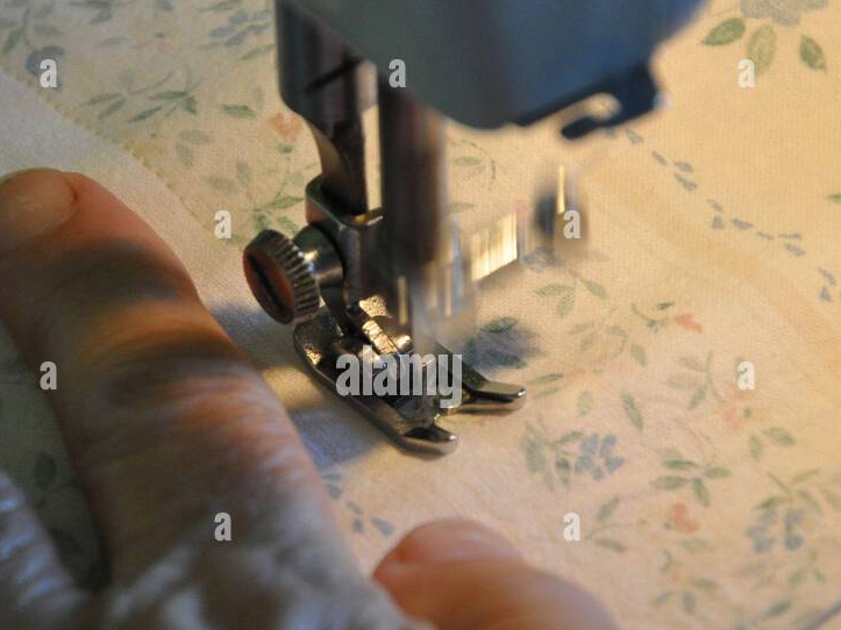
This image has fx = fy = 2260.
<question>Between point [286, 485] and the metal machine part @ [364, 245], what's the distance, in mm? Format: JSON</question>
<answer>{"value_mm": 29}</answer>
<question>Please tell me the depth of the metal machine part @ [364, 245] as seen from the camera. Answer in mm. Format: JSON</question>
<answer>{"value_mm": 255}</answer>
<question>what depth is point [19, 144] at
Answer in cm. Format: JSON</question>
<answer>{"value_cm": 30}</answer>
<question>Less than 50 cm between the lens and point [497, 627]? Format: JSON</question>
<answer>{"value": true}</answer>
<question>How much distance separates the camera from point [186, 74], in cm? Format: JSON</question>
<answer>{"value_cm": 31}</answer>
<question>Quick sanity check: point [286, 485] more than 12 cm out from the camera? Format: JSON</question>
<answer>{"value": true}</answer>
